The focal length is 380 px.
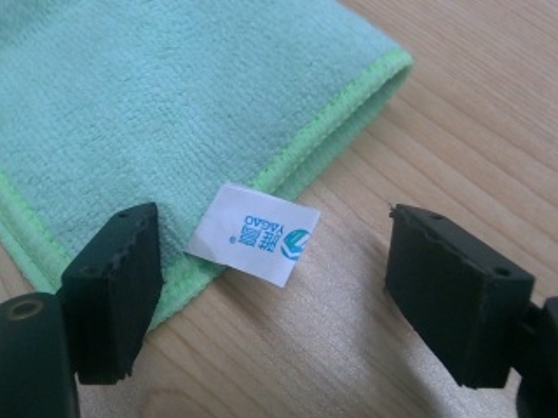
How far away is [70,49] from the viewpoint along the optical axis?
108mm

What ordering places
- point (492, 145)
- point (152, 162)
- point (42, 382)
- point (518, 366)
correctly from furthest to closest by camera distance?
point (492, 145) → point (152, 162) → point (518, 366) → point (42, 382)

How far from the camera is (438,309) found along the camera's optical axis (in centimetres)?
7.6

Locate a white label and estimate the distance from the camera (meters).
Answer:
(251, 232), 0.098 meters

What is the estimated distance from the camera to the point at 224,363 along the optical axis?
98mm

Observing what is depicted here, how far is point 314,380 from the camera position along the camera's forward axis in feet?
0.320

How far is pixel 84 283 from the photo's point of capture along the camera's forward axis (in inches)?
2.35

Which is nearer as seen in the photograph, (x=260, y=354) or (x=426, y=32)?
(x=260, y=354)

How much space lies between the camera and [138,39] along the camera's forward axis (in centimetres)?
10.9

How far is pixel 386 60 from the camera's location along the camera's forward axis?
0.375ft

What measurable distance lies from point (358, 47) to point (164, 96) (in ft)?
0.193

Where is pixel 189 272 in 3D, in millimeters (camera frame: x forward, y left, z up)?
(95, 23, -16)

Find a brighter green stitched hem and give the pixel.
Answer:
(326,122)

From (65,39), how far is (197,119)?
54 millimetres

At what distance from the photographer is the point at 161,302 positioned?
0.310 feet

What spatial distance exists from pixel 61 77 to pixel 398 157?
4.20 inches

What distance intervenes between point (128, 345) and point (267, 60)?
7.8cm

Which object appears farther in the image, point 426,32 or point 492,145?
point 426,32

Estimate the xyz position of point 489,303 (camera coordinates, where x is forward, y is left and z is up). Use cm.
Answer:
(6.6, -3.4, -1.6)
